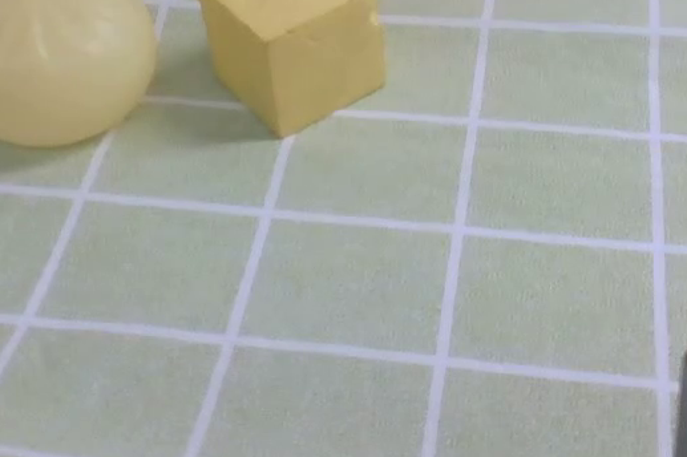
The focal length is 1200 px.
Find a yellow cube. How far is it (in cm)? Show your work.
Pixel: (287, 3)
Endpoints: (214, 66), (376, 2)
Size in the image = sqrt((376 - 214)^2 + (66 - 2)^2) = 174 px
Real size ≈ 4.9 cm
Depth = focal length * real size / size in the image = 1200 * 4.9 / 174 = 33.8 cm
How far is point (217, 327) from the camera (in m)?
0.28
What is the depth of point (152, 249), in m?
0.30
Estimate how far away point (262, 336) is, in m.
0.28
